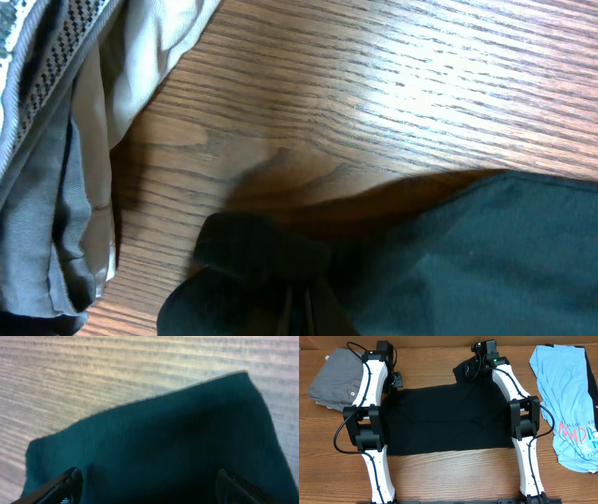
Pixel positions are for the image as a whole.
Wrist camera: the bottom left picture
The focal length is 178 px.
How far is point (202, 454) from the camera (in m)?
0.104
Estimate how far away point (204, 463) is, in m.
0.103
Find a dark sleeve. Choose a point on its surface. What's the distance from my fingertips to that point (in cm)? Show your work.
Where the fingertips would meet: pixel (148, 477), depth ≈ 9.5 cm
Dark sleeve: pixel (167, 435), depth ≈ 11.1 cm
Forward = object depth - fingertip depth = 11.1 - 9.5 = 1.6 cm
Right of the fingertips ≈ 1.2 cm
Down from the fingertips ≈ -2.1 cm
Straight-line distance = sqrt(forward^2 + right^2 + down^2) = sqrt(1.6^2 + 1.2^2 + (-2.1)^2) = 2.9 cm
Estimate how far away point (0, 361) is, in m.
0.161
